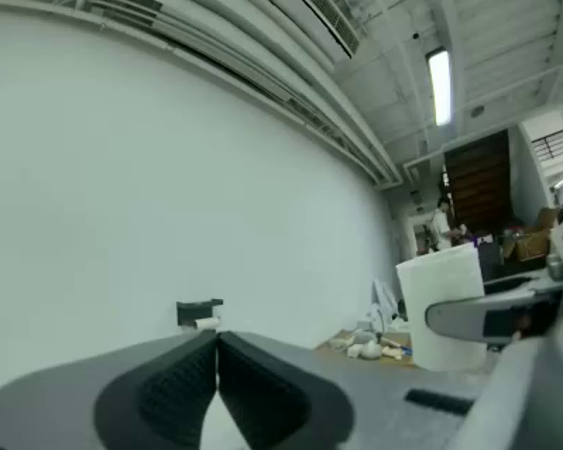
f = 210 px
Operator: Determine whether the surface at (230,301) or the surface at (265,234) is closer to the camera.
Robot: The surface at (230,301).
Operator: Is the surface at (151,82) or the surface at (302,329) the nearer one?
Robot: The surface at (151,82).
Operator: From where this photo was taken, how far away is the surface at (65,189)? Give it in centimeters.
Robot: 47.3 cm.
